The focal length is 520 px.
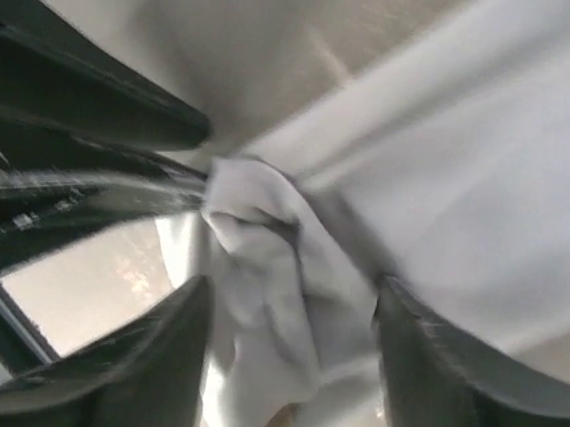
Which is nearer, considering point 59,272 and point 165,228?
point 165,228

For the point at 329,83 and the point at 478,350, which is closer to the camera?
the point at 478,350

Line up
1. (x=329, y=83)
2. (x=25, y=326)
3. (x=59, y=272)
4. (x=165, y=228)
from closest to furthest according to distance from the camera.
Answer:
(x=329, y=83)
(x=165, y=228)
(x=59, y=272)
(x=25, y=326)

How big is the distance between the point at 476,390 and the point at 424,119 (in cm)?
7.6

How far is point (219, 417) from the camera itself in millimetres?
160

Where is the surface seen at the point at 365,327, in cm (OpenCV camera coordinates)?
(2.4, 3.4, 15.3)

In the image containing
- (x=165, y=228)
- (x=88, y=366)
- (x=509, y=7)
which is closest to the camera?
(x=88, y=366)

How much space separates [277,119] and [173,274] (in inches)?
2.50

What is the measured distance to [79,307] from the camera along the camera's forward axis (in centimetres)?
22.0

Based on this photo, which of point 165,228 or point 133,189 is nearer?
point 133,189

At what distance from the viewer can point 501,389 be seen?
0.072 meters

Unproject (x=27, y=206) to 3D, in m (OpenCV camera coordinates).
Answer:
(-0.059, -0.002, 0.121)

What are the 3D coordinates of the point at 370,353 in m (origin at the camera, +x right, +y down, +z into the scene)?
(0.026, 0.042, 0.154)

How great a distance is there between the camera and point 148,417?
87mm

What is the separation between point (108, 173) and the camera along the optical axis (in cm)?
11.7

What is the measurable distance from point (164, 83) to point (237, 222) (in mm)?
51

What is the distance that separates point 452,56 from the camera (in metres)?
0.123

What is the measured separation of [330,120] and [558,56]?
0.055 m

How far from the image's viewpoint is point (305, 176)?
144 millimetres

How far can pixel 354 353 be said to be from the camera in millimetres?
154

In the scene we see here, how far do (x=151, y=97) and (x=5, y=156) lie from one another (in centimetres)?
4.7

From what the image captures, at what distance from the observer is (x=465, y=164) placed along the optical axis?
130 millimetres

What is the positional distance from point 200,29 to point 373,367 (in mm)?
112
